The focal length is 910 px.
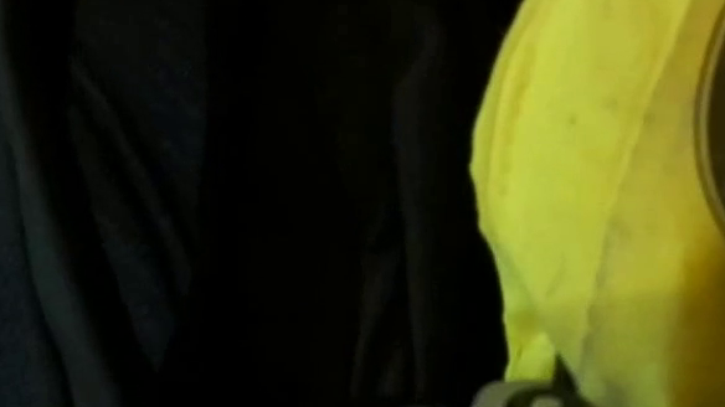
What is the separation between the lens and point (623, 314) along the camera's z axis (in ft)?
0.42

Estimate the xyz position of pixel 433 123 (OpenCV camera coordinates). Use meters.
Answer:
(0.018, -0.019, 0.225)

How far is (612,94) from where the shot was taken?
129 millimetres

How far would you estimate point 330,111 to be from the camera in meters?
0.26

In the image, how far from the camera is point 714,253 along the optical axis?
0.12 meters

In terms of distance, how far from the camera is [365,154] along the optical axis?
246 millimetres

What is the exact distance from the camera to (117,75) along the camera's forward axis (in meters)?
0.34

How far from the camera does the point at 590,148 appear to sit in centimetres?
13.3

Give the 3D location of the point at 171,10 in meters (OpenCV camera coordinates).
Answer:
(-0.062, -0.063, 0.323)

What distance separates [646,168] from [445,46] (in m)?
0.12

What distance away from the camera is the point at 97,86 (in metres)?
0.34

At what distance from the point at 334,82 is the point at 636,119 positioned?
5.49 inches

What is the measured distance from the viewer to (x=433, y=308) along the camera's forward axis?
206mm

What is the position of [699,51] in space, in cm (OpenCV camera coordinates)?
(4.5, -2.0, 12.0)
